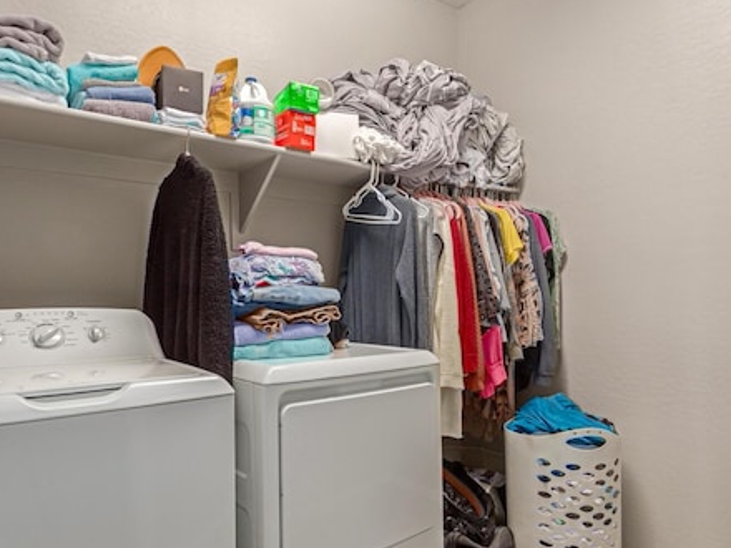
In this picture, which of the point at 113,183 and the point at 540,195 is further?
the point at 540,195

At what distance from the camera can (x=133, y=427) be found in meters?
0.99

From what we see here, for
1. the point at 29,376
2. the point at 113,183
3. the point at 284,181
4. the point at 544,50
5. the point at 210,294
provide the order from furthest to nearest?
the point at 544,50 > the point at 284,181 > the point at 113,183 > the point at 210,294 > the point at 29,376

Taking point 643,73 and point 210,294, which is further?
point 643,73

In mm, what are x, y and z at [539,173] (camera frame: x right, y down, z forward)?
(806, -467, 2489)

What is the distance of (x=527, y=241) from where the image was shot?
2.24 meters

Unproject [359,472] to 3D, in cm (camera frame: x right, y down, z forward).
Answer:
(-2, 55, 141)

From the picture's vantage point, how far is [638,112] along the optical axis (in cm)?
213

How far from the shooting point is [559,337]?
2352 millimetres

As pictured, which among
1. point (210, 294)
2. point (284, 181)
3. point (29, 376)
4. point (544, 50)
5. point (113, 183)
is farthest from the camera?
point (544, 50)

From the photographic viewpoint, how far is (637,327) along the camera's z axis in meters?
2.11

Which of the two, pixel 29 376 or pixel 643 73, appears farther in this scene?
pixel 643 73

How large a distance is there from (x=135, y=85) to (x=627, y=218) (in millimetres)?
1873

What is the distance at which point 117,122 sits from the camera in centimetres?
139

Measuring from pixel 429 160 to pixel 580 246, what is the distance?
0.79 metres

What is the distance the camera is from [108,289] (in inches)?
66.3

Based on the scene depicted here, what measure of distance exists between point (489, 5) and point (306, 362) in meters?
2.22

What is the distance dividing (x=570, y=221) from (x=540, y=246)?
200mm

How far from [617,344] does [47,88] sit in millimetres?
2187

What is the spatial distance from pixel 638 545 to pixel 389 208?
1658mm

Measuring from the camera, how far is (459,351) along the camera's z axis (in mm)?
1948

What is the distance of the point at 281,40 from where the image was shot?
217 centimetres

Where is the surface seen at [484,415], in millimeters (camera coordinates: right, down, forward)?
(507, 614, 2230)
